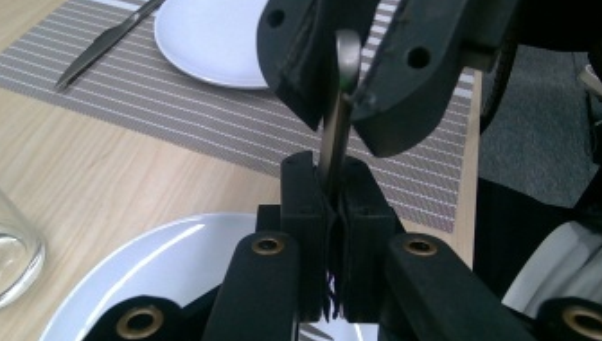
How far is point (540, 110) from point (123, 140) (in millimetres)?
1316

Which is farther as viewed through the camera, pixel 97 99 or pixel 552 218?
pixel 552 218

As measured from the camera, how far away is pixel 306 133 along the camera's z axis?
1.116 feet

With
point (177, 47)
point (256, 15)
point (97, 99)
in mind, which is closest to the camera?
point (97, 99)

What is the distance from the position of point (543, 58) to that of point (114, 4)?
58.21 inches

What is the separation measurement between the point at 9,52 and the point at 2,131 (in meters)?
0.111

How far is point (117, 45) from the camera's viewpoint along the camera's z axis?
0.394 meters

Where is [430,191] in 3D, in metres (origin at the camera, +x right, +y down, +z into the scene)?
(0.102, 0.016, 0.313)

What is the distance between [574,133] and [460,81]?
1.064m

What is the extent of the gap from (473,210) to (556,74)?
1352 millimetres

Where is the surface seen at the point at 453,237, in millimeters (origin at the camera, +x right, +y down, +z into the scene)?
(112, 49, 289)

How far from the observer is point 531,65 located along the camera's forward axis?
138.5cm

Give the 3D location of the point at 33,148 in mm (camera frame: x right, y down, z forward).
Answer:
(-222, -19, 314)

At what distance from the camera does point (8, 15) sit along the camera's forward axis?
1.364ft

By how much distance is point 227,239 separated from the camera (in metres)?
0.263

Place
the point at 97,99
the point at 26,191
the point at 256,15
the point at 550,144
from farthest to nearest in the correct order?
the point at 550,144, the point at 256,15, the point at 97,99, the point at 26,191

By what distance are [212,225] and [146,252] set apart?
4.6cm

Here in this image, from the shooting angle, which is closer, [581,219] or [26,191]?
[26,191]

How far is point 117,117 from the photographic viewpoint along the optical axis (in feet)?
1.111

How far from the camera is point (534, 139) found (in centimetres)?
118.8

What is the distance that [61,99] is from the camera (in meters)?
0.347

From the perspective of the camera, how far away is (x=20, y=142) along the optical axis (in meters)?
0.317

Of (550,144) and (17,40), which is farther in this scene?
(550,144)
